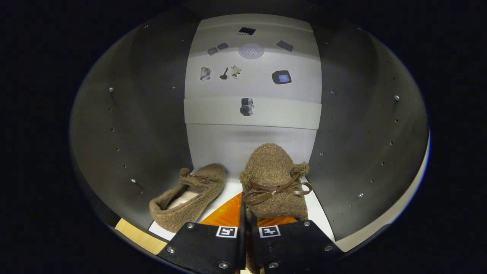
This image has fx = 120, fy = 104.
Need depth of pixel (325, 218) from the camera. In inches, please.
about 6.9 inches

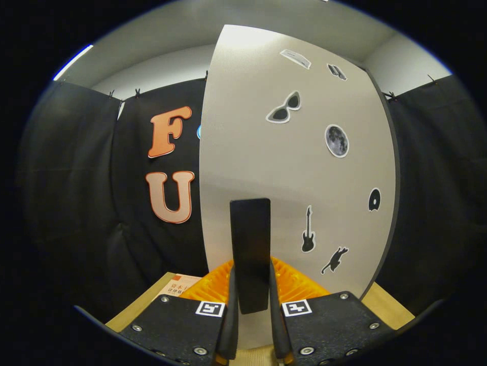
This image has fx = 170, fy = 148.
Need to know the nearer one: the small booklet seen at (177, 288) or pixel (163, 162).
the small booklet seen at (177, 288)

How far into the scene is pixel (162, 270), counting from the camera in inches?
about 32.3 inches

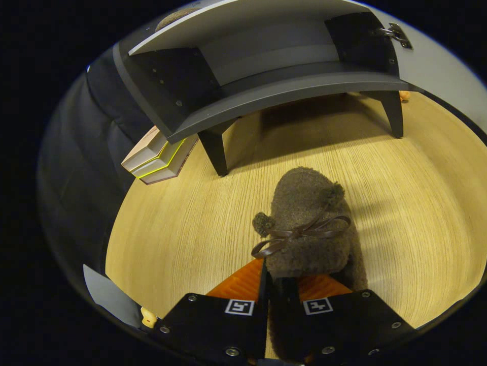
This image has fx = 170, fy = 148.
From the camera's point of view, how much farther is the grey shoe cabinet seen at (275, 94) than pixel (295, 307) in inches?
about 3.9 inches

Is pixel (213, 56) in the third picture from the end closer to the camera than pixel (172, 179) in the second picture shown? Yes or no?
yes

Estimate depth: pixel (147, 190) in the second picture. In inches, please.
about 31.8 inches

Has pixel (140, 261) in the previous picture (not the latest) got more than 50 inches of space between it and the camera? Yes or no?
no

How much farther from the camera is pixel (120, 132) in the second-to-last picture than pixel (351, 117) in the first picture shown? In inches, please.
26.0 inches

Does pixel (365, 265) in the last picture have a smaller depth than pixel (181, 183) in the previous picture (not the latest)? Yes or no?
yes

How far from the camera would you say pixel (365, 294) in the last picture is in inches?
about 1.9 inches

